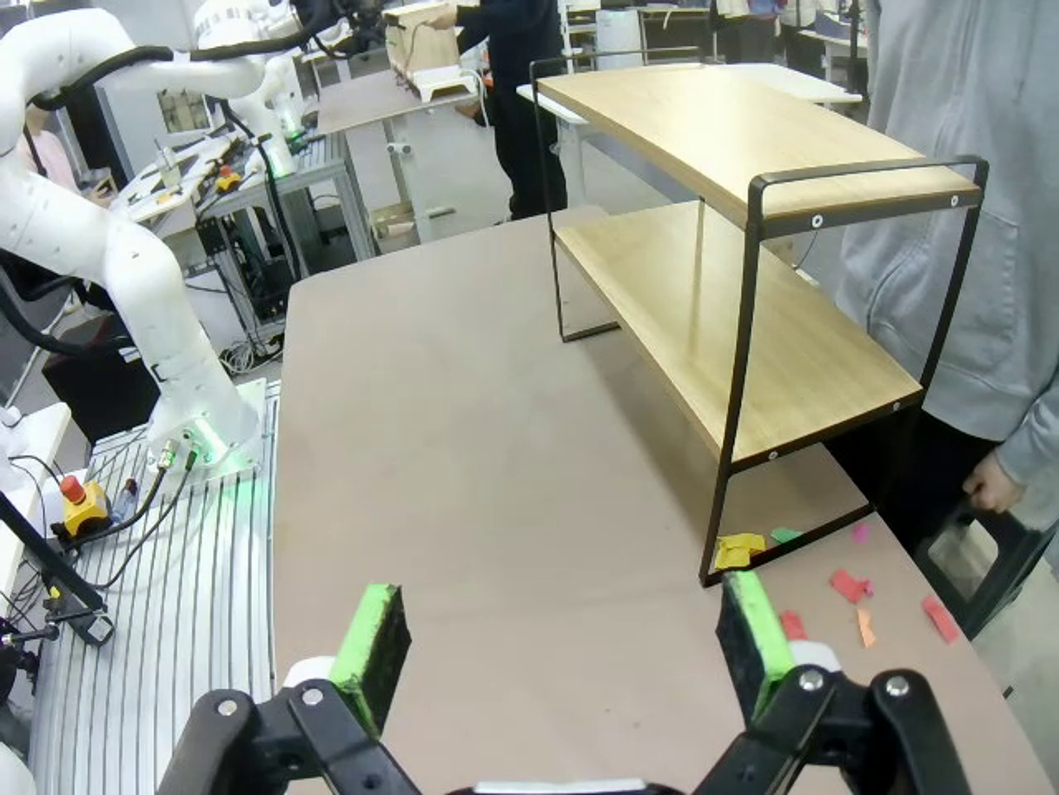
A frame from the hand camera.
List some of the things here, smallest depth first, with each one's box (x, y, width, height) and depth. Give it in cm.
red paper scrap: [922, 595, 38, 49], 41.8 cm
red paper scrap: [779, 611, 28, 30], 45.7 cm
wooden two-tier shelf: [534, 65, 454, 520], 46.1 cm
red paper scrap: [831, 570, 41, 33], 46.6 cm
black chair: [915, 505, 144, 134], 88.0 cm

